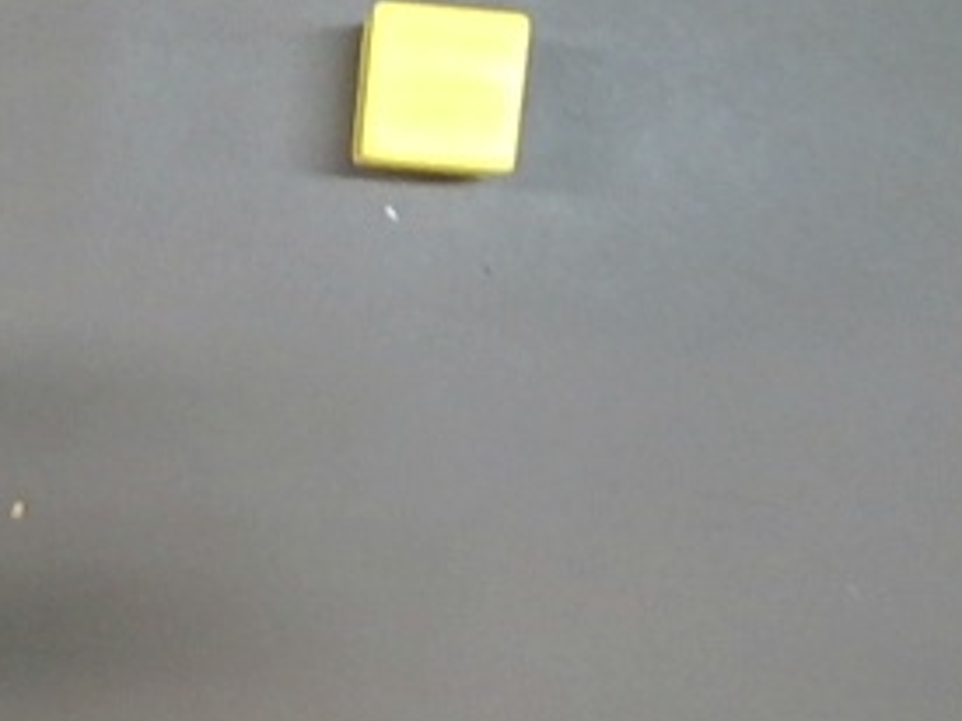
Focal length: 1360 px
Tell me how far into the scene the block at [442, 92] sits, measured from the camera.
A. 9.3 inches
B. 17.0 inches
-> B. 17.0 inches
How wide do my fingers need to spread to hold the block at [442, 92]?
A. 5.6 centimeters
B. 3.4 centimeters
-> A. 5.6 centimeters
